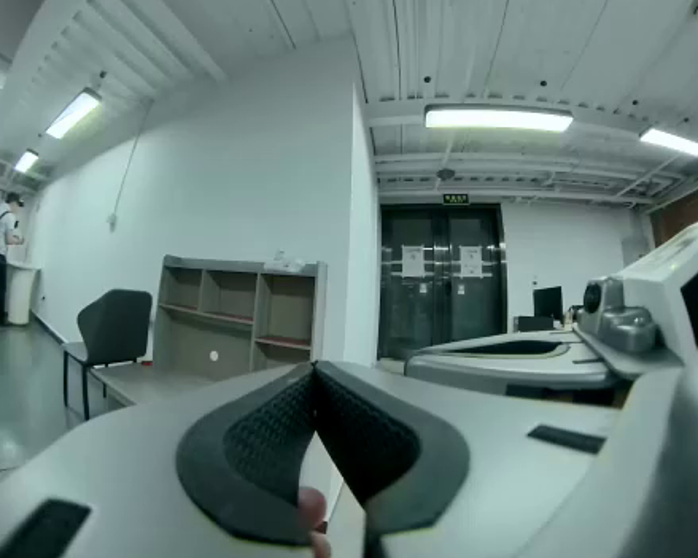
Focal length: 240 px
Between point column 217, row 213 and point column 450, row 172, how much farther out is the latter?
Around 1.19 m.
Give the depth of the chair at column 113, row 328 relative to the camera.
Around 0.84 m.
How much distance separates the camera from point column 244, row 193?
Around 1.13 m.
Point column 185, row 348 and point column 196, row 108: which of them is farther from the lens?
Point column 196, row 108.
